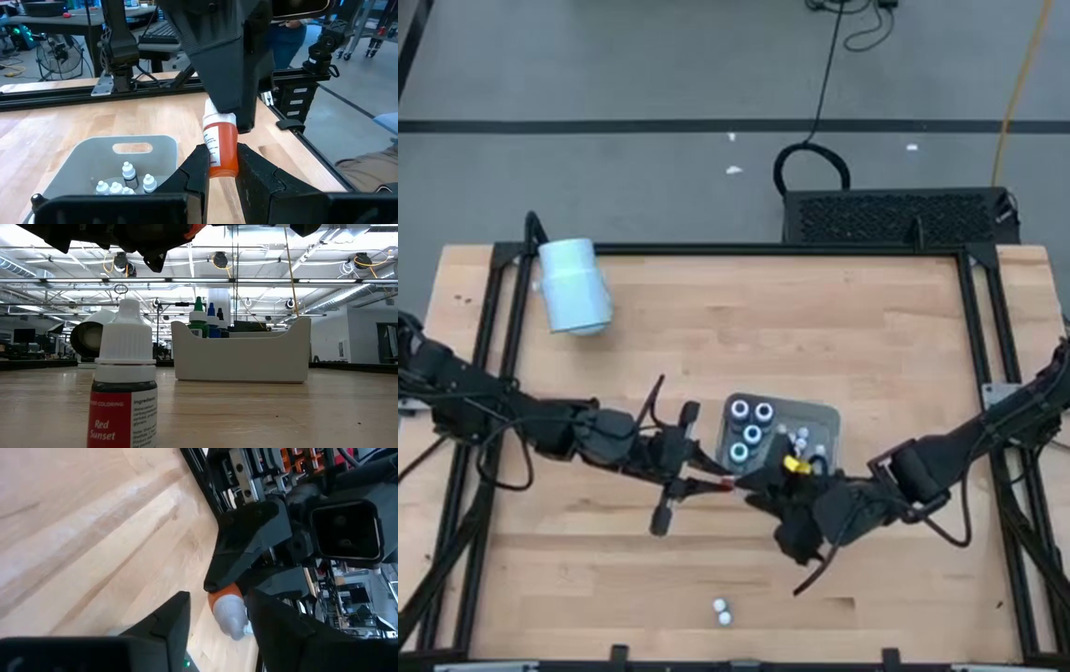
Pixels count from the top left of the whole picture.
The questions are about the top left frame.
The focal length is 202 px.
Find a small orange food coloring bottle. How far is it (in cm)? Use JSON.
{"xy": [222, 149], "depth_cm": 9.1}
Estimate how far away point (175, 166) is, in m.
0.30
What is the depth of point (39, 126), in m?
0.44
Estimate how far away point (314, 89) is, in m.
0.65
